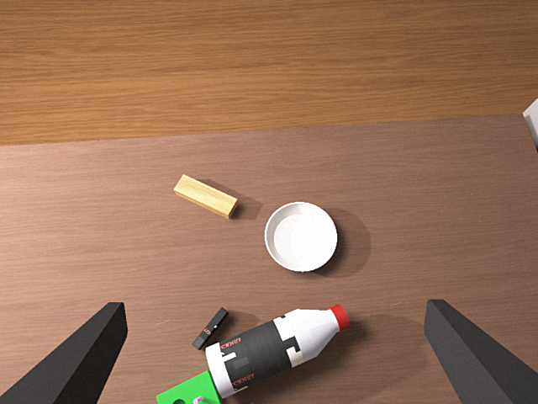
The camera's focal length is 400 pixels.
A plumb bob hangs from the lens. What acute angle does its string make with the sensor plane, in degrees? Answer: ~68 deg.
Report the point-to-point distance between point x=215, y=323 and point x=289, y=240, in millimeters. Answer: ~138 mm.
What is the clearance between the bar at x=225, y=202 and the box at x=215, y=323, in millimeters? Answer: ~116 mm.
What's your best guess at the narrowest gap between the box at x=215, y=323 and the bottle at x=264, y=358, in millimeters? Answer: ~9 mm.
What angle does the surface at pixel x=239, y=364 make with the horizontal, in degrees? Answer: ~5 deg.
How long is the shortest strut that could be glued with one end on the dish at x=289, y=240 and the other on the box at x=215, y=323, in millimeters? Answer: ~83 mm.
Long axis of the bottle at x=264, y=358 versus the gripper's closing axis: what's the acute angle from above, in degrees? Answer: ~22 deg.
